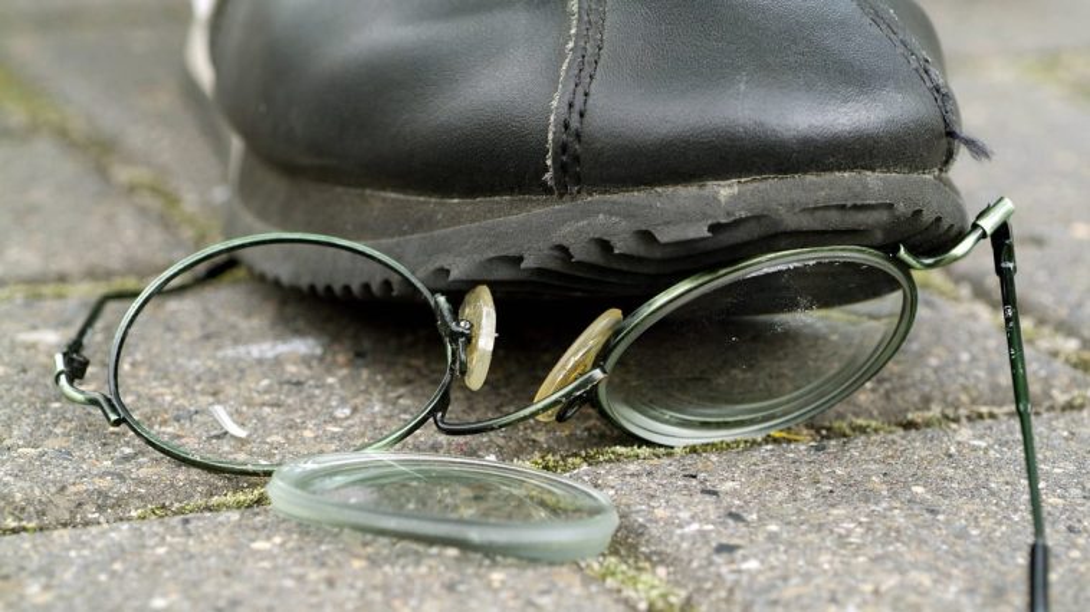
From the image, estimate how long the round eyeglass lens at [447, 502] really is. [mm] Number only.
=> 45
How much distance separates the camera from the round eyeglass lens at [447, 502]? [mm] Number only.
=> 255
